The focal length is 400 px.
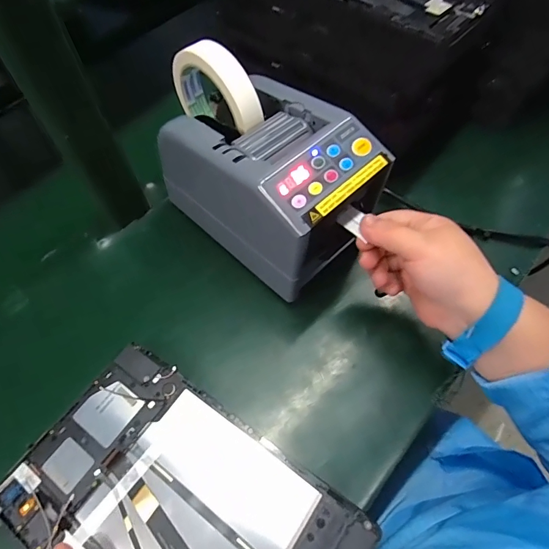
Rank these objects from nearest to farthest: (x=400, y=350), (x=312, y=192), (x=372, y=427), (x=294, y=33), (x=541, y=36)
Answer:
(x=312, y=192) → (x=372, y=427) → (x=400, y=350) → (x=294, y=33) → (x=541, y=36)

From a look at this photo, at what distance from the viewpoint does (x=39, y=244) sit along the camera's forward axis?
426mm

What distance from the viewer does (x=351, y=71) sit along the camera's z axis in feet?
1.249

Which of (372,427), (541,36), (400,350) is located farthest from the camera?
(541,36)

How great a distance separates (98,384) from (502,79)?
56.2 cm

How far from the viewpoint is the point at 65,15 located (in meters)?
0.694

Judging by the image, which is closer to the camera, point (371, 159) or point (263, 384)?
point (371, 159)

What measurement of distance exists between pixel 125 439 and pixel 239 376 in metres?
0.102

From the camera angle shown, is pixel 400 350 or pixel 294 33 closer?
pixel 400 350

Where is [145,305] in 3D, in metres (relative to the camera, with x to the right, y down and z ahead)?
(-0.129, 0.032, 0.399)

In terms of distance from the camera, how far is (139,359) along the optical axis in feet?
1.086

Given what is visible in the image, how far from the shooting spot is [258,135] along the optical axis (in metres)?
0.324

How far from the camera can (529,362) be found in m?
0.265

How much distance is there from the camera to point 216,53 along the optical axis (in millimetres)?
311

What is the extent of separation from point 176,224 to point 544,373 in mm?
352

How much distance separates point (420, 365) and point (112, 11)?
32.08 inches

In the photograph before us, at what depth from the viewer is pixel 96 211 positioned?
428 millimetres

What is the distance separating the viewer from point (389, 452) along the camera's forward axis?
1.017 feet

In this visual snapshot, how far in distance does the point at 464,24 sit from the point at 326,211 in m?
0.222

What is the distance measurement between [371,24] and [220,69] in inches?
5.70

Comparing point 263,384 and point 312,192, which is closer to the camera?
point 312,192

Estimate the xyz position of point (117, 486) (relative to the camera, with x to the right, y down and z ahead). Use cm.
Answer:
(-11.4, 15.3, 28.7)

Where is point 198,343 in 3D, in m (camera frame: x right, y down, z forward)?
(-0.071, 0.064, 0.372)
